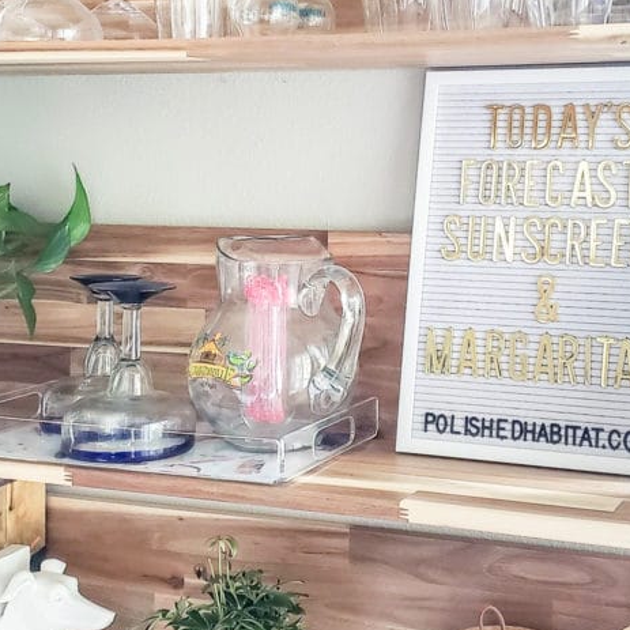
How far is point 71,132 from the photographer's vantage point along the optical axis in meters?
1.73

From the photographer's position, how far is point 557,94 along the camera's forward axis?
4.71 ft

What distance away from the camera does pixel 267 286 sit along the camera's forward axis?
142cm

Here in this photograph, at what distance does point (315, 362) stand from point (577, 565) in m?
0.39

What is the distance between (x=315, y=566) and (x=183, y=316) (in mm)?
368

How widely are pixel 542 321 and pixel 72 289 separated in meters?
0.67

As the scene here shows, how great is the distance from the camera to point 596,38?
1164mm

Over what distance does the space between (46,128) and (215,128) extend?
26cm

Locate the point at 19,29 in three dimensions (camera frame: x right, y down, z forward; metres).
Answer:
(-0.35, -0.33, 1.46)

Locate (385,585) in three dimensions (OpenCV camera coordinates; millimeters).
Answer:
(88, 335, 1563)

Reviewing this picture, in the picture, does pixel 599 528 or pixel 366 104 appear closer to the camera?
pixel 599 528

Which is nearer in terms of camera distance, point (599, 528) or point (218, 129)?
point (599, 528)

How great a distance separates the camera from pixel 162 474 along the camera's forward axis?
4.45ft

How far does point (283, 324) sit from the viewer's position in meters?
1.41

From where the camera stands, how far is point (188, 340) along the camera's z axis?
5.45 ft

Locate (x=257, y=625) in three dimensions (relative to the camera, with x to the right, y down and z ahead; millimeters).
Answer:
(-65, 356, 1454)

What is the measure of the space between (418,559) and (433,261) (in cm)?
37

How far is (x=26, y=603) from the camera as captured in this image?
158cm

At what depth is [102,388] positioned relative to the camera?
1.50 m

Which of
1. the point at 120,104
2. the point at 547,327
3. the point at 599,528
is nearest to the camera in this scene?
the point at 599,528

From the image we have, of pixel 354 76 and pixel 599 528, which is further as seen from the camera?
pixel 354 76

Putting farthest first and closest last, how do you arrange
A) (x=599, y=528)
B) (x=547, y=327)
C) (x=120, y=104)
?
1. (x=120, y=104)
2. (x=547, y=327)
3. (x=599, y=528)

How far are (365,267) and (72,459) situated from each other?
1.38 feet
